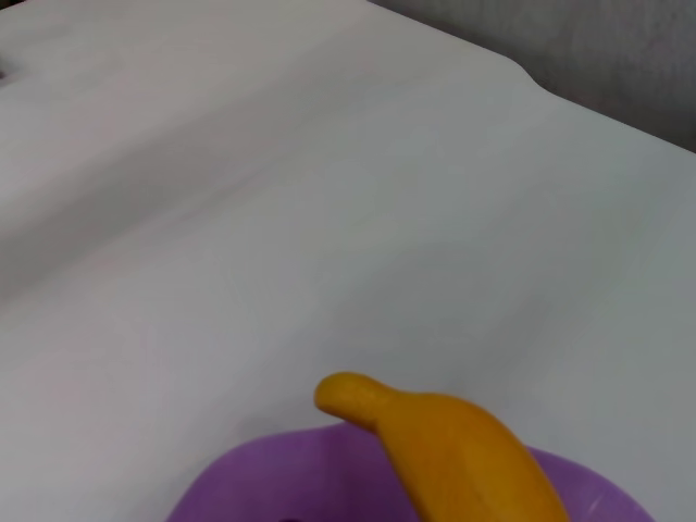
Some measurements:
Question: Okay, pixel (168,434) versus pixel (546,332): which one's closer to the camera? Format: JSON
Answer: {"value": "pixel (168,434)"}

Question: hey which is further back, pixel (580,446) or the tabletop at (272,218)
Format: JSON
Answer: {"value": "tabletop at (272,218)"}

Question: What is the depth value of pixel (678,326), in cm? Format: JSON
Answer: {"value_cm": 36.4}

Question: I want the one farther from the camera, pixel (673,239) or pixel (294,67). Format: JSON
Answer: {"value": "pixel (294,67)"}

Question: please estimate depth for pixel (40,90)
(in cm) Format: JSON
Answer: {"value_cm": 51.2}

